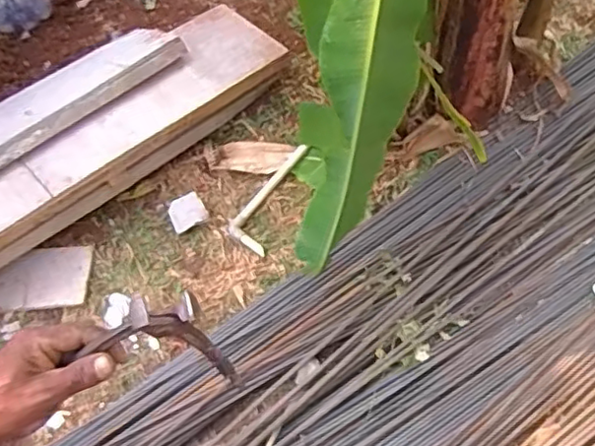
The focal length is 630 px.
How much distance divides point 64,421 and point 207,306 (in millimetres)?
441

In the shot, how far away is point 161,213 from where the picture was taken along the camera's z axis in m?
1.81

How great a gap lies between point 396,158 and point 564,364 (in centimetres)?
64.6

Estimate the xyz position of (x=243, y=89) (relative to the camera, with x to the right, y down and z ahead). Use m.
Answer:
(-0.159, -0.396, 1.869)

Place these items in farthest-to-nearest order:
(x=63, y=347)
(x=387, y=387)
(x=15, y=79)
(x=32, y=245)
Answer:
(x=15, y=79) → (x=32, y=245) → (x=387, y=387) → (x=63, y=347)

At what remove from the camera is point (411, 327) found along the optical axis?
1.46m

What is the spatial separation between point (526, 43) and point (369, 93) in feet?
2.14

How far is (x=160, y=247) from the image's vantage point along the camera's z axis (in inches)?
69.46

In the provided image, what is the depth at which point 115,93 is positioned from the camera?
180.8 centimetres

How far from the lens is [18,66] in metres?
2.33

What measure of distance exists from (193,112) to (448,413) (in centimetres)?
105.6

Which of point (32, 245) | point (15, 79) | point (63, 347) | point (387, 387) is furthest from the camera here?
point (15, 79)

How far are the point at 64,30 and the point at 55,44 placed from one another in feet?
0.24

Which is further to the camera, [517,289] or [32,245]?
[32,245]

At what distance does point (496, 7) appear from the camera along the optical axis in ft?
4.33

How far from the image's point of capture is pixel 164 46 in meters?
1.83

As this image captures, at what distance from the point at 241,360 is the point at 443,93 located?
30.97 inches

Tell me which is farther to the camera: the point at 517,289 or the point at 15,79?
the point at 15,79

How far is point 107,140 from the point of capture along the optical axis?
5.666ft

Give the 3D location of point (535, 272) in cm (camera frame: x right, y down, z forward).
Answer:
(57.6, 11.9, 151.6)

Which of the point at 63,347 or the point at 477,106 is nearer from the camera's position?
the point at 63,347

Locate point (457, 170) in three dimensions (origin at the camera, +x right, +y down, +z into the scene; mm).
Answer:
(410, -134, 1609)

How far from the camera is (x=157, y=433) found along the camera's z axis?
1.41 metres
